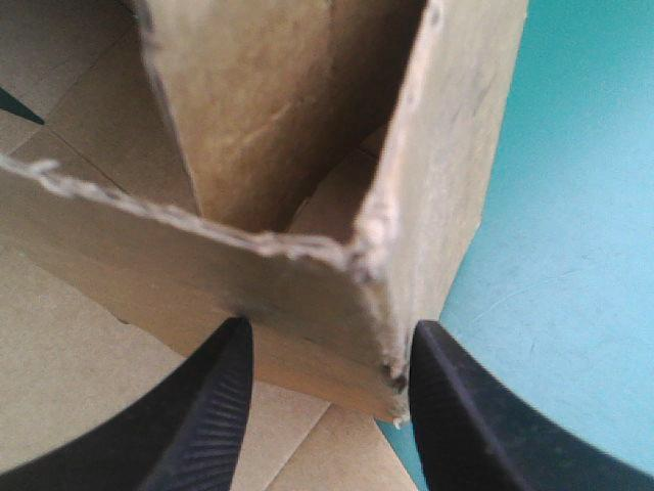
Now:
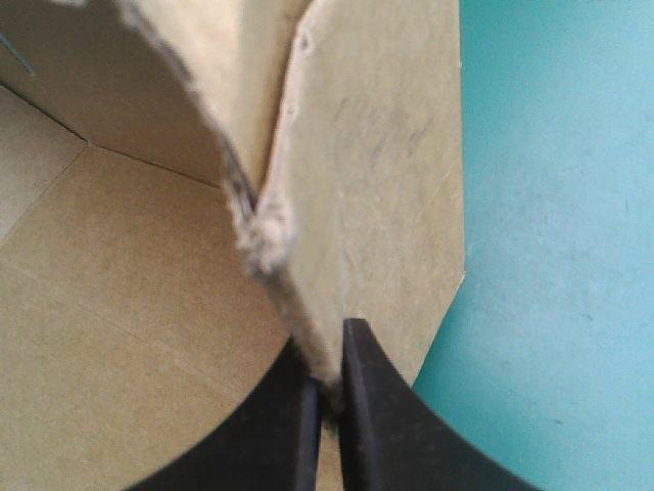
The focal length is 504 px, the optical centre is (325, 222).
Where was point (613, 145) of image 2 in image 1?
[526, 270]
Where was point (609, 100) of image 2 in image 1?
[537, 222]
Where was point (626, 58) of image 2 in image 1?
[567, 186]
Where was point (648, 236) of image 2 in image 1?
[532, 380]
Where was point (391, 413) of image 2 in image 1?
on the gripper
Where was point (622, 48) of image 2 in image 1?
[567, 174]
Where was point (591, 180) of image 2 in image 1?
[492, 299]
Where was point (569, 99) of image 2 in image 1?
[498, 208]
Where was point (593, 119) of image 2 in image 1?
[515, 236]
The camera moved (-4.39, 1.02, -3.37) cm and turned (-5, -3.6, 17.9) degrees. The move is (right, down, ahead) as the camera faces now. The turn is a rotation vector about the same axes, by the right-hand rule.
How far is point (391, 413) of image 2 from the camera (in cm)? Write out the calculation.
Same point in image 1: it moves with the camera, so can't triangulate
Depth by eye ~ 7.9 cm
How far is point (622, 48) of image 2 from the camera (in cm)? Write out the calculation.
Same point in image 1: (567, 174)
Lens distortion: small
Corrected for the turn = (567, 174) rotated by (5, 3.6, -17.9) degrees = (577, 46)
Disparity in x = 577 - 622 = -45 px
Pixels from centre = 577 - 325 = 252 px
Depth = (focal length * move right - pixels from centre * move ahead) / disparity = (504 * (-4.39) - 252 * (-3.37)) / (-45) = (-2212.56 - (-849.24)) / (-45) = -1363.32 / (-45) = 30.3 cm
